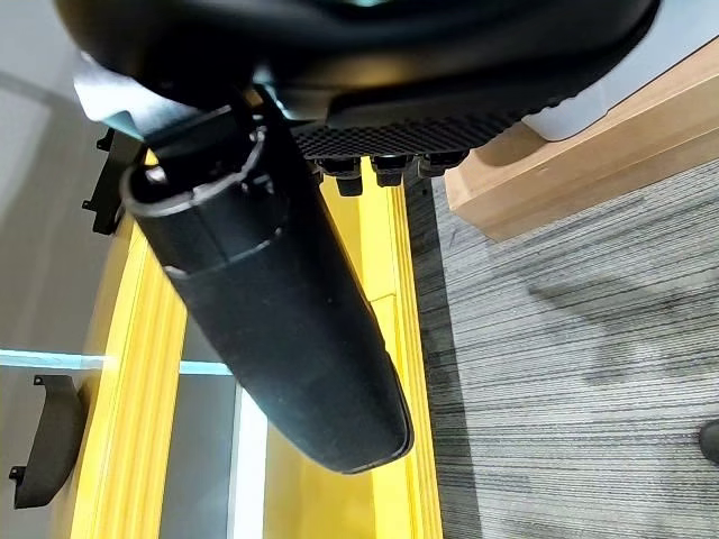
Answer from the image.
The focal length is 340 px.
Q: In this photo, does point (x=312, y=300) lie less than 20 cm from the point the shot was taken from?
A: yes
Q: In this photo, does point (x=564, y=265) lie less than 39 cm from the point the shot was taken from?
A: no
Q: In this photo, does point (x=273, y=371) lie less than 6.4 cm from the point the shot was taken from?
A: no
